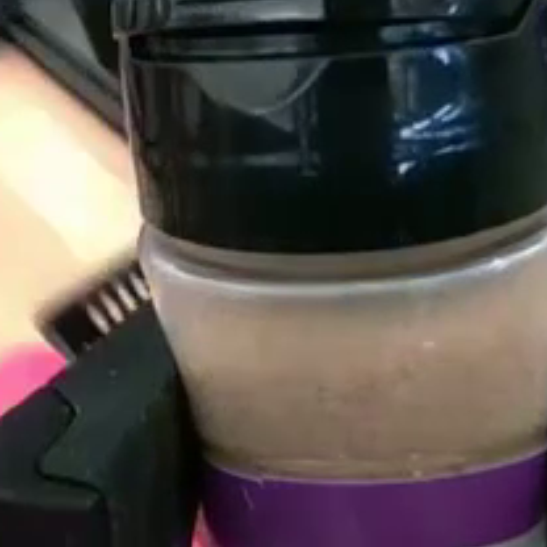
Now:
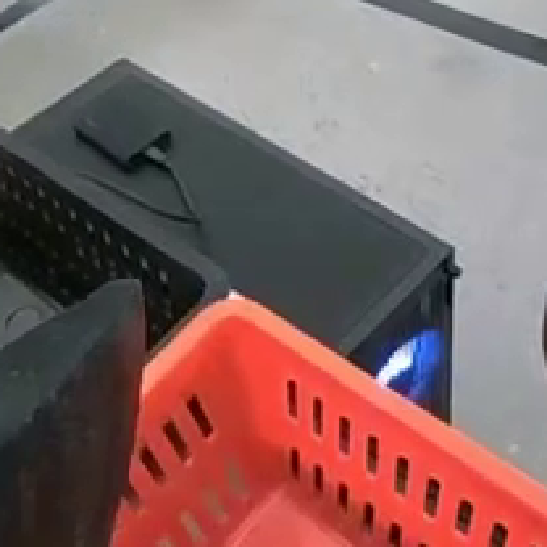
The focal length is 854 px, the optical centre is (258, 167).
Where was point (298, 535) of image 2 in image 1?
out of view
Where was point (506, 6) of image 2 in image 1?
out of view
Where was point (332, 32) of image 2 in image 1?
hidden
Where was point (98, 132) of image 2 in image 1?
hidden
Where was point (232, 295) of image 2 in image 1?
out of view
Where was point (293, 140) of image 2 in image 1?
hidden
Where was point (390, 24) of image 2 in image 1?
out of view
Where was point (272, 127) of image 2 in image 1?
hidden
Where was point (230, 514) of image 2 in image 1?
out of view
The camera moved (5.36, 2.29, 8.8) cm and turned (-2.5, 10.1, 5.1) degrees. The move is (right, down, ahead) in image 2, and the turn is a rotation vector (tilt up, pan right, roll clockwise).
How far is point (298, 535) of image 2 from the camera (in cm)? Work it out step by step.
Match in image 1: out of view, so can't triangulate
Depth ~ 19.3 cm
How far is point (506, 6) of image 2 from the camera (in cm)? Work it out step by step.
Match in image 1: out of view, so can't triangulate
Depth ~ 172.0 cm
